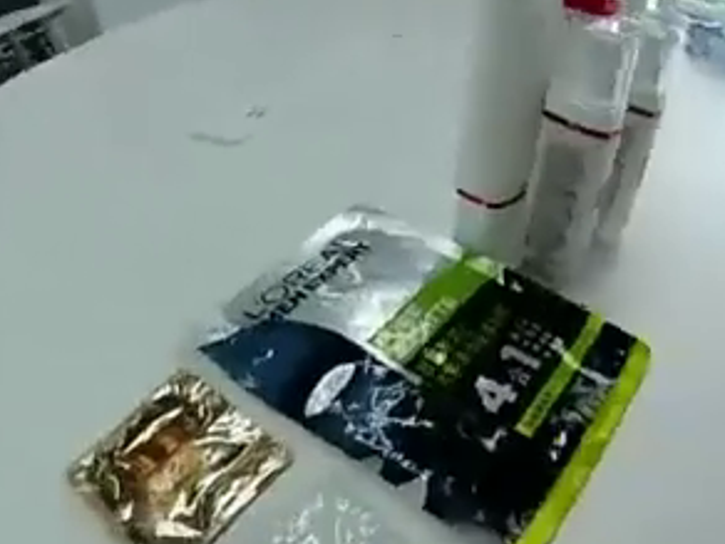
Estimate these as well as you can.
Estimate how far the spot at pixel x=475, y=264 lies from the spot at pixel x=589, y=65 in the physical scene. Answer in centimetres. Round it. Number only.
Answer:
10
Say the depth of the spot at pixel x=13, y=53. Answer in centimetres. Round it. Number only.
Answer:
221
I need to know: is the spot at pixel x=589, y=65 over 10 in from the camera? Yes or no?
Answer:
No.
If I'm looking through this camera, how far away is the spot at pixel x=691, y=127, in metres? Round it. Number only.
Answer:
0.42
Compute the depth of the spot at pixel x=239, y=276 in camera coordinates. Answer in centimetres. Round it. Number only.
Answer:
24
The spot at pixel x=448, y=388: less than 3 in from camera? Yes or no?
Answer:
No.
